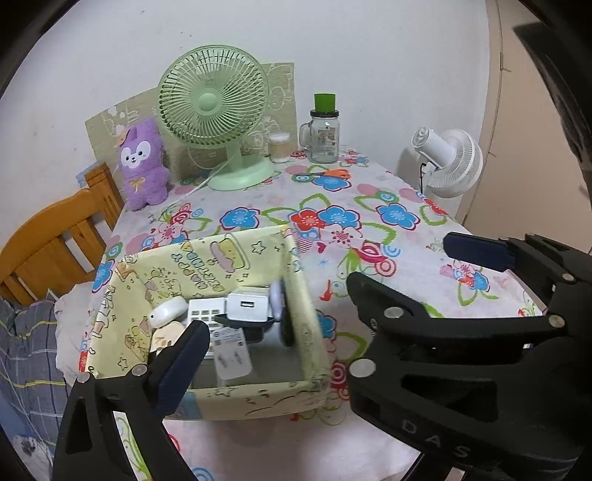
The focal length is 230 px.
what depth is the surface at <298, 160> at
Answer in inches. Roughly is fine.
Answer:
The surface at <298, 160> sits about 23 inches away.
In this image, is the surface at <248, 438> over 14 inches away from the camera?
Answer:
no
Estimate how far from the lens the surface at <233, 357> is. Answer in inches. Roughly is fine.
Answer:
6 inches from the camera.
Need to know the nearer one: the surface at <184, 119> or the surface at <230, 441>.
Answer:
Closer: the surface at <230, 441>
